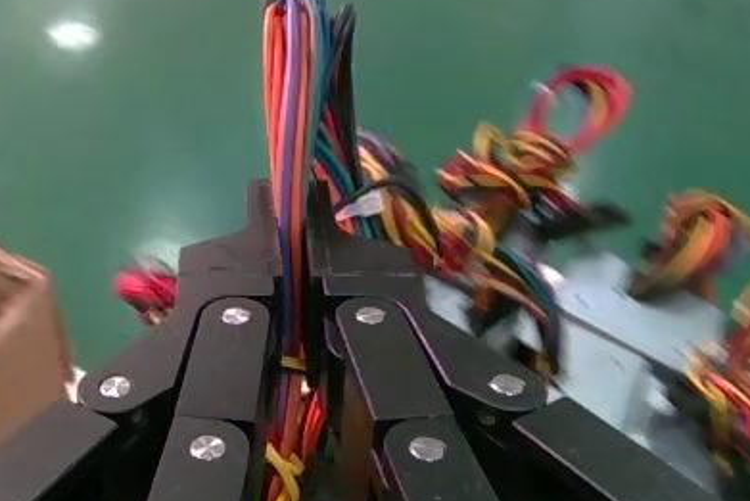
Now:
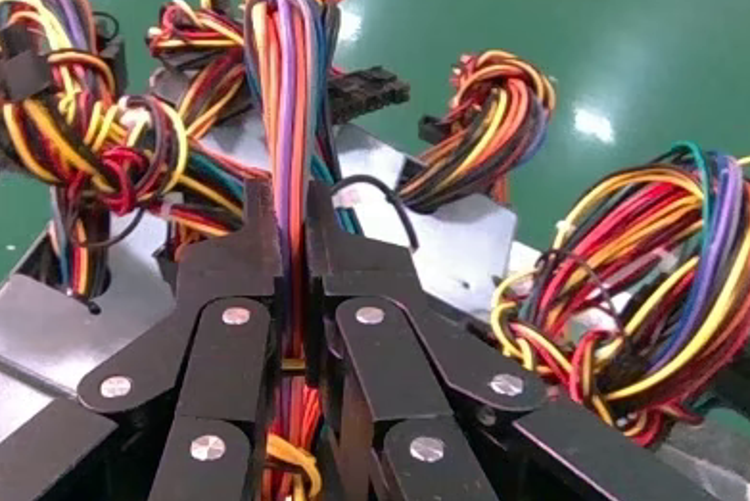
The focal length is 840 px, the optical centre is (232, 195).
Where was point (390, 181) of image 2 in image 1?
[621, 285]
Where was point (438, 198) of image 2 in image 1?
[658, 297]
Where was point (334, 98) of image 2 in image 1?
[577, 224]
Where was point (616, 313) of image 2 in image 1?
out of view
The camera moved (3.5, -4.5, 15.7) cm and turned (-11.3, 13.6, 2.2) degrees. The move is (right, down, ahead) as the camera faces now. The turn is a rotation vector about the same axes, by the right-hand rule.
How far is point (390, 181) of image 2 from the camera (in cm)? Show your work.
Same point in image 1: (621, 285)
Lens distortion: small
Corrected for the turn = (621, 285) rotated by (11.3, -13.6, -2.2) degrees = (398, 107)
Parallax in y = 107 - 181 = -74 px
Pixels from centre = 107 - 195 = -88 px
Depth = (focal length × move down - pixels from centre × move ahead) / parallax = (840 × (-4.5) - (-88) × 15.7) / (-74) = (-3780 - (-1381.6)) / (-74) = -2398.4 / (-74) = 32.4 cm
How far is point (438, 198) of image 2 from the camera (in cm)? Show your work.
Same point in image 1: (658, 297)
Lens distortion: small
Corrected for the turn = (658, 297) rotated by (11.3, -13.6, -2.2) degrees = (429, 117)
Parallax in y = 117 - 198 = -81 px
Pixels from centre = 117 - 195 = -78 px
Depth = (focal length × move down - pixels from centre × move ahead) / parallax = (840 × (-4.5) - (-78) × 15.7) / (-81) = (-3780 - (-1224.6)) / (-81) = -2555.4 / (-81) = 31.5 cm
